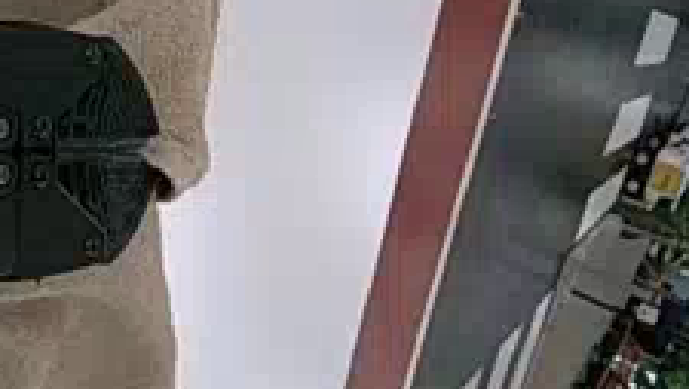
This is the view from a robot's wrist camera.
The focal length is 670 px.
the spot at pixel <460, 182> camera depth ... 3.25 meters
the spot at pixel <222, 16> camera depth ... 0.35 meters
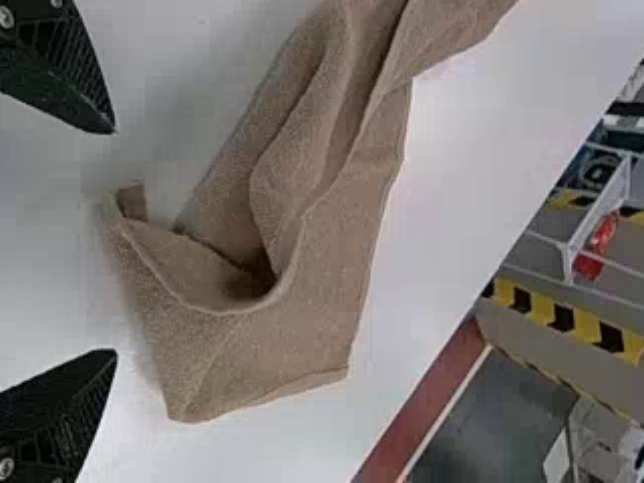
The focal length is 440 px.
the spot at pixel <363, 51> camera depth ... 0.29 meters
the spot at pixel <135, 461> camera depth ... 0.28 meters
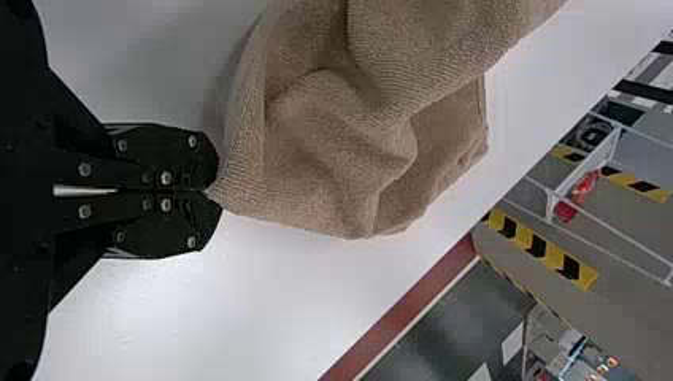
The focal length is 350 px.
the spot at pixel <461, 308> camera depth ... 3.45 meters
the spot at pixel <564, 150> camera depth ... 2.22 meters
